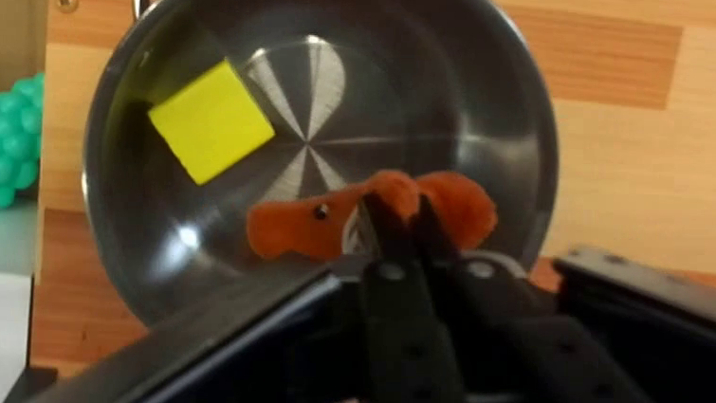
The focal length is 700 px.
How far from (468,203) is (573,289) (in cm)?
4.5

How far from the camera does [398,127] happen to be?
234mm

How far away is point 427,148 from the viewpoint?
0.231m

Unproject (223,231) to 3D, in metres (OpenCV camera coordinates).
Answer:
(-0.045, 0.010, 0.231)

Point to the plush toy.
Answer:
(295, 228)

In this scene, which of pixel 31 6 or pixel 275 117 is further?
pixel 31 6

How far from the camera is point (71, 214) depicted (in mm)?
247

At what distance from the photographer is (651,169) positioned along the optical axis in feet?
0.882

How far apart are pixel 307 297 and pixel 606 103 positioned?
185 mm

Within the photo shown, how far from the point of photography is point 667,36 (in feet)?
0.843

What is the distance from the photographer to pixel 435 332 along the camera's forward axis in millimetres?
105

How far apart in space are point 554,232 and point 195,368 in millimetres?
204

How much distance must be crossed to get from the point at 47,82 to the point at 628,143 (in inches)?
8.34

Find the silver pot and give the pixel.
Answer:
(489,59)

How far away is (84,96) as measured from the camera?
0.240 m

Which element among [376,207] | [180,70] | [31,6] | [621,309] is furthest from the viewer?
[31,6]

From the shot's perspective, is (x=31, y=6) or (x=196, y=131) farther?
(x=31, y=6)

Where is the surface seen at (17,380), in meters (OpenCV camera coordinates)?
(-0.128, 0.068, 0.254)

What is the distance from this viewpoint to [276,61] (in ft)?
0.740
